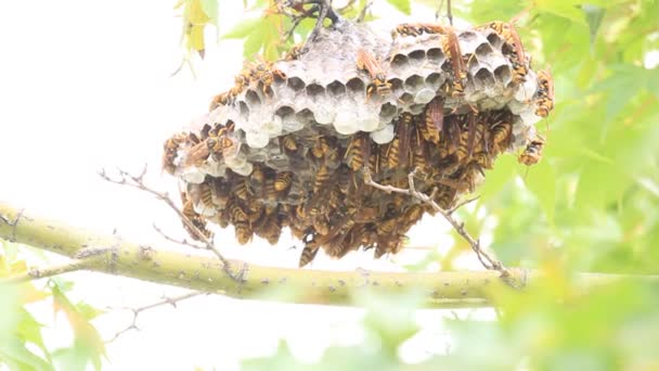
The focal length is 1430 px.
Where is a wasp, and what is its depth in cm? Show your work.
Location: (455, 62)
Edges: (449, 28), (461, 94)
Apparent span = √((461 − 449)² + (94 − 28)²) = 67 px
Physical span ≈ 2.3 cm
Distance from the camera = focal length × physical span ÷ apparent span = 1430 × 2.3 ÷ 67 = 49.1 cm
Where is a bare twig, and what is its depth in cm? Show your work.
Location: (446, 215)
Edges: (365, 169), (508, 272)
Apparent span = √((508 − 365)² + (272 − 169)²) = 176 px
Physical span ≈ 6.2 cm
Distance from the camera = focal length × physical span ÷ apparent span = 1430 × 6.2 ÷ 176 = 50.4 cm
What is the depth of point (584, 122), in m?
0.604
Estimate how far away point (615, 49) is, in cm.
64.0
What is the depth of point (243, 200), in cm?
53.8
